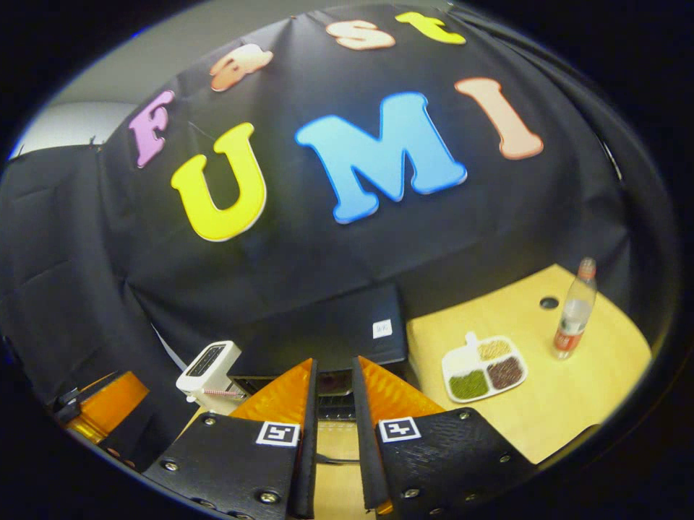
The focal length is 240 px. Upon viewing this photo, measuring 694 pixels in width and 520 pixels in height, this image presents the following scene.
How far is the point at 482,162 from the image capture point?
1.502 feet

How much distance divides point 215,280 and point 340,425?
555mm

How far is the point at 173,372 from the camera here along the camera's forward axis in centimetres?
53.7

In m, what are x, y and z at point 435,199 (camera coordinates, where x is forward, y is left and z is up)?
(0.511, -0.214, 0.163)

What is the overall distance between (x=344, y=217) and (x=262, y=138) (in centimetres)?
31.8

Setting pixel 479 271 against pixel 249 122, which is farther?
pixel 479 271

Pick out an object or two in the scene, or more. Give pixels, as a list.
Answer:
- clear plastic bottle (572, 313)

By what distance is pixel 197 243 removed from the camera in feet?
1.86

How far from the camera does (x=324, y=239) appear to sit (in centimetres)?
57.1

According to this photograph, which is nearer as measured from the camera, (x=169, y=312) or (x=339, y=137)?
(x=339, y=137)

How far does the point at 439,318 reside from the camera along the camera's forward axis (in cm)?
60.4

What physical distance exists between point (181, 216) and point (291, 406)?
685 millimetres

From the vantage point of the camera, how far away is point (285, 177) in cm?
52.0

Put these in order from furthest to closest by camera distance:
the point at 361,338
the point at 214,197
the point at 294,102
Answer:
1. the point at 214,197
2. the point at 294,102
3. the point at 361,338

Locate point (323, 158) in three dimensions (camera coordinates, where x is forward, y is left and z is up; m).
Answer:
(0.498, 0.051, 0.272)

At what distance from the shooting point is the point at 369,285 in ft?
2.00

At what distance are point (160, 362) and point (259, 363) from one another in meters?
0.52

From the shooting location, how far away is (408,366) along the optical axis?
292mm
